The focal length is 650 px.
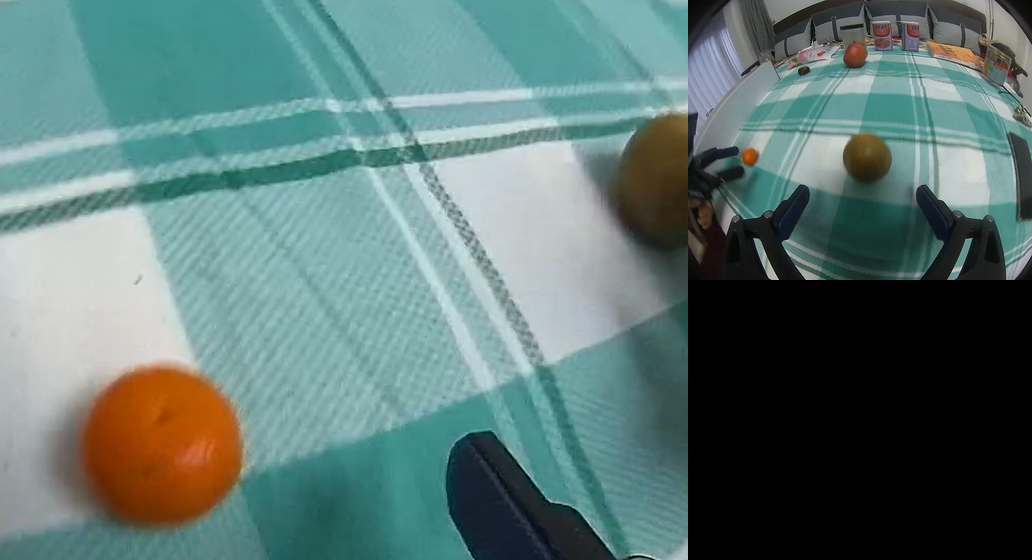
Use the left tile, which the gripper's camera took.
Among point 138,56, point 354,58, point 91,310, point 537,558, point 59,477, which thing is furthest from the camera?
point 354,58

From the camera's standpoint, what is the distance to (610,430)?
0.588ft

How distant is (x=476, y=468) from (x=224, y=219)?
0.097 m

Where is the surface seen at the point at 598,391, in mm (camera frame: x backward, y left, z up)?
(-185, -79, -33)

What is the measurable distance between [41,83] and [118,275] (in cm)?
7.2

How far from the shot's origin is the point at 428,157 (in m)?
0.210

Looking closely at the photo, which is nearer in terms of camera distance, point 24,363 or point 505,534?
point 505,534

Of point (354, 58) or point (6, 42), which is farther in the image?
point (354, 58)

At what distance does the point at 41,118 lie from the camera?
0.552 feet

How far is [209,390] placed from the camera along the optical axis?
0.124m

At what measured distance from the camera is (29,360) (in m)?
0.134

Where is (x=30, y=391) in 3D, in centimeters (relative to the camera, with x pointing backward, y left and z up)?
(-13.1, 6.9, -2.6)

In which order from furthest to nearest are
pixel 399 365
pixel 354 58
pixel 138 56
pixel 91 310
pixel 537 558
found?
pixel 354 58, pixel 138 56, pixel 399 365, pixel 91 310, pixel 537 558

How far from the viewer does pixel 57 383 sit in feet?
0.440

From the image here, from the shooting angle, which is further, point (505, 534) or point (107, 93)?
point (107, 93)

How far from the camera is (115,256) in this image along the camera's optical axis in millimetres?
154

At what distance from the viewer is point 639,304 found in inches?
8.30

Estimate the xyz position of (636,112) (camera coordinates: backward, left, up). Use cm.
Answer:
(-27.7, -14.2, 7.5)

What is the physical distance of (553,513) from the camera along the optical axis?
0.305 ft

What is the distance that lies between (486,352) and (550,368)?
0.022 m

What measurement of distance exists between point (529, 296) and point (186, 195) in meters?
0.107

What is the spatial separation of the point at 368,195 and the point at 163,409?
0.322 ft

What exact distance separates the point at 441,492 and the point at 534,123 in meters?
0.151
